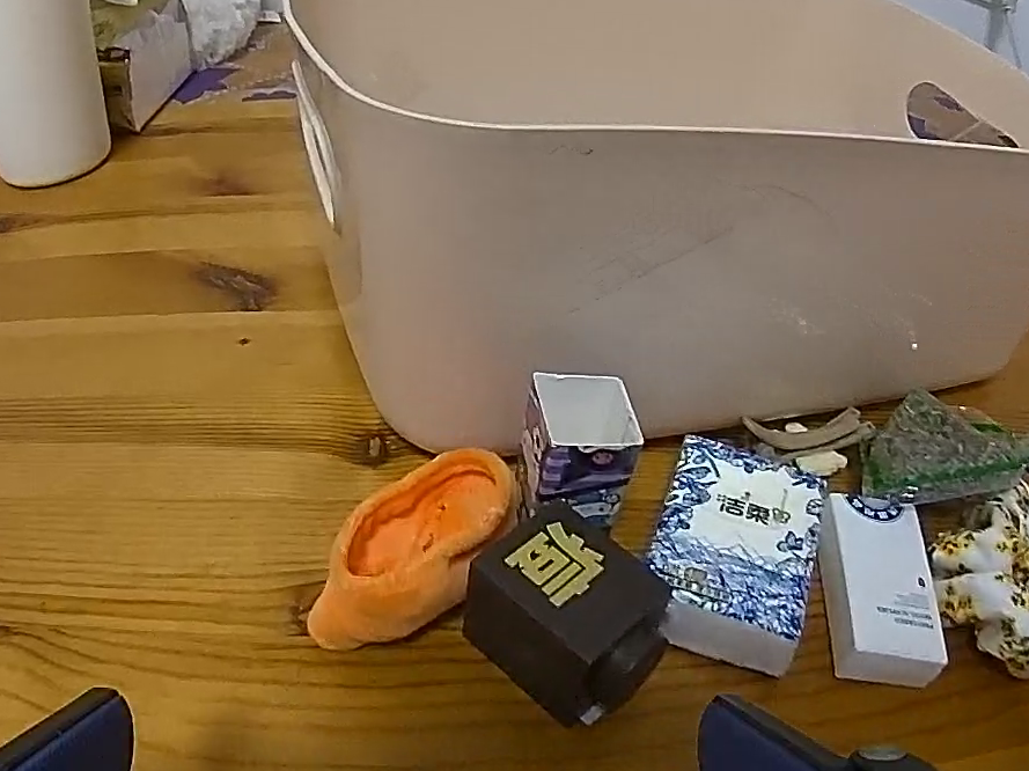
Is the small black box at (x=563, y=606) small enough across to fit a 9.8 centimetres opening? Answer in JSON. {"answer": true}
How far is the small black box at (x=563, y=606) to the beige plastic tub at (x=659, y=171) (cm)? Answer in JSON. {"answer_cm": 10.3}
